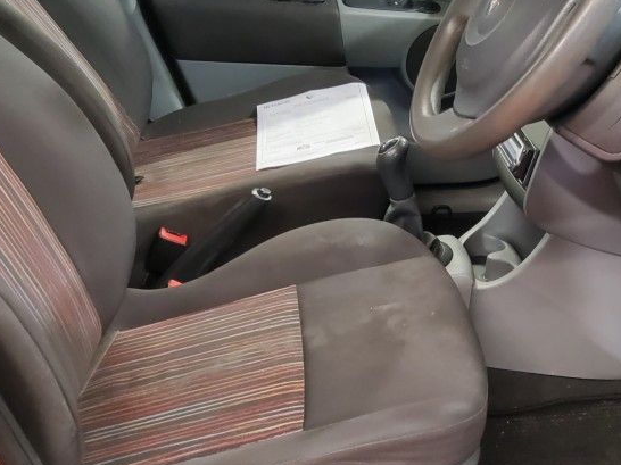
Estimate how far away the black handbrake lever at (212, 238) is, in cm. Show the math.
Edge pixels: (146, 257), (271, 203)
Real span: about 20.6 cm
Span in pixels = sqrt((271 - 146)^2 + (257 - 203)^2) = 136 px
Focal length: about 1020 px
Depth = focal length * real span / span in pixels = 1020 * 20.6 / 136 = 154.5 cm
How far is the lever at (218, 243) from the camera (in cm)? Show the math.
Edge pixels: (159, 287), (270, 190)
Real span: about 21.8 cm
Span in pixels = sqrt((270 - 159)^2 + (287 - 190)^2) = 147 px
Depth = focal length * real span / span in pixels = 1020 * 21.8 / 147 = 151.3 cm
